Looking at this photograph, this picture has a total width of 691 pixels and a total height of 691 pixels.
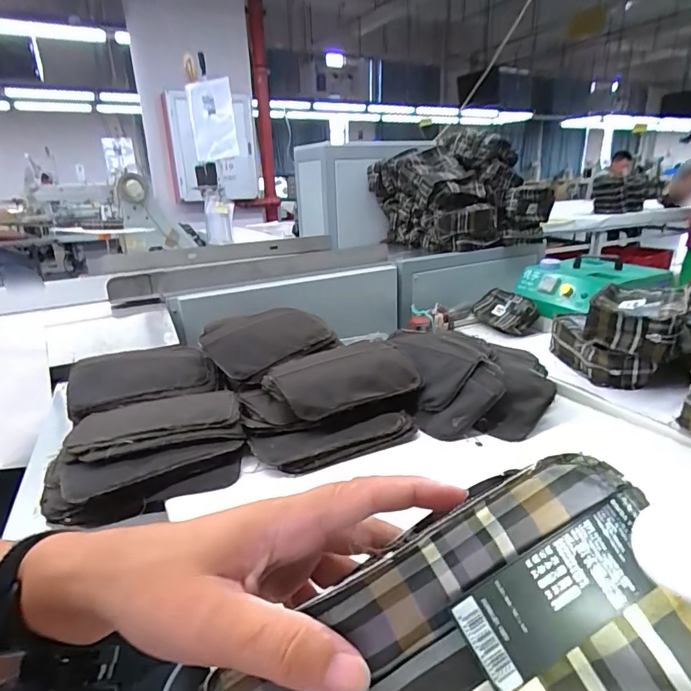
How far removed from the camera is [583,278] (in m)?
1.397

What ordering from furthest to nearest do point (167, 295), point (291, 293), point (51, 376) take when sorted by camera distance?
1. point (291, 293)
2. point (167, 295)
3. point (51, 376)

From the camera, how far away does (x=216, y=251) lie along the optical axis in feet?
5.645

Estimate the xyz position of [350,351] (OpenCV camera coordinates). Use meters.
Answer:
(0.008, 0.009, 0.698)

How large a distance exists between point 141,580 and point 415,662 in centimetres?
11.6

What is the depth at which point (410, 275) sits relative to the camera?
4.739ft

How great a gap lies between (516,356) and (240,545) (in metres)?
0.611

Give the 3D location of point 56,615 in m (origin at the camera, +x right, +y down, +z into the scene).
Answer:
(-0.138, 0.128, 0.217)

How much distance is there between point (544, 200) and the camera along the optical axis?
1.667 meters

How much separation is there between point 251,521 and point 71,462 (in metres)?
0.421

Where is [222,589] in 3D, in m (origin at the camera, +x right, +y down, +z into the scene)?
(-0.050, 0.099, 0.184)

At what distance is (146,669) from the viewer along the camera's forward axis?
1058 mm

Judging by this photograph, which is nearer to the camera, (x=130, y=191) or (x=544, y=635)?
(x=544, y=635)

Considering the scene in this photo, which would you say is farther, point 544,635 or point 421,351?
point 421,351

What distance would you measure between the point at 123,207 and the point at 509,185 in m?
1.584

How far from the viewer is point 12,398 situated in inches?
35.61

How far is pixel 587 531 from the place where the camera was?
0.182 m

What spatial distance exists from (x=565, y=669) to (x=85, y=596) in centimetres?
20.0

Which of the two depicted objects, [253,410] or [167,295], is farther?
[167,295]

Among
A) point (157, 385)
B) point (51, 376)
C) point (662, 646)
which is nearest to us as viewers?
point (662, 646)

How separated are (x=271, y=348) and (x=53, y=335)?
1.920 ft

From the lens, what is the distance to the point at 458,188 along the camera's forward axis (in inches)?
62.27

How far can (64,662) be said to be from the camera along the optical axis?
23.4cm
